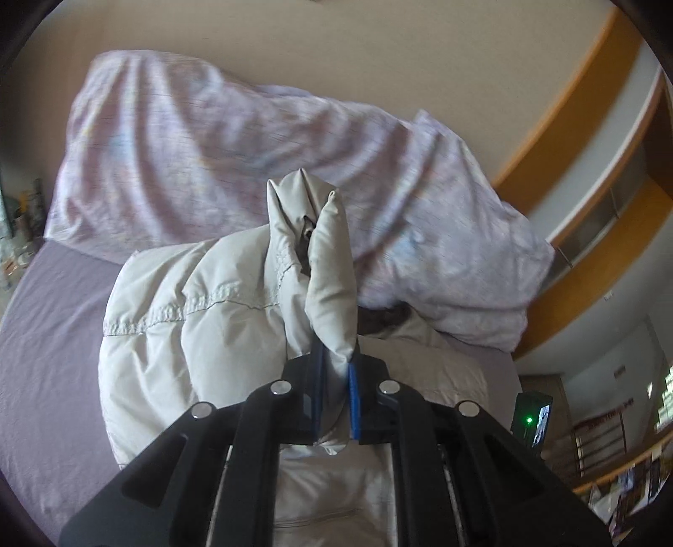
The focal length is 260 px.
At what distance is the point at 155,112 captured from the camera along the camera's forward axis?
0.753ft

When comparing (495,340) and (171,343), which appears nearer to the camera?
(171,343)

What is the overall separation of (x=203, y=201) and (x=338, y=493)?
39.6cm

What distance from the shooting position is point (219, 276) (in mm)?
155

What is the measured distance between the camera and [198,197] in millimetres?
298

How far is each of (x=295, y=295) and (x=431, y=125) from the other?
1.378 ft

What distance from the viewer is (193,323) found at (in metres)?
0.137

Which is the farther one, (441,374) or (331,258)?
(441,374)

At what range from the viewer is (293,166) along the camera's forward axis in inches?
12.69

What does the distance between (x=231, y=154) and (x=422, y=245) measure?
342mm

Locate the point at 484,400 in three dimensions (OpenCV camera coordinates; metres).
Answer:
(0.293, 0.243, 0.406)

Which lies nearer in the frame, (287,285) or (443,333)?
(287,285)

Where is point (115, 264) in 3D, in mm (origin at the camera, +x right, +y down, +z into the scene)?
(-330, -17, 289)

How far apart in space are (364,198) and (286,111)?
0.172 m

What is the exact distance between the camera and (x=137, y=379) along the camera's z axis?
0.111 metres

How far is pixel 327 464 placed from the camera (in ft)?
0.791

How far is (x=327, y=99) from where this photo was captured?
1.012 ft

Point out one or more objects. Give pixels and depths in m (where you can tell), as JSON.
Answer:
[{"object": "lilac sheet", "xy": [45, 336]}, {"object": "crumpled pale quilt", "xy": [201, 139], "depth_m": 0.258}, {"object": "beige wall", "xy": [377, 51]}]
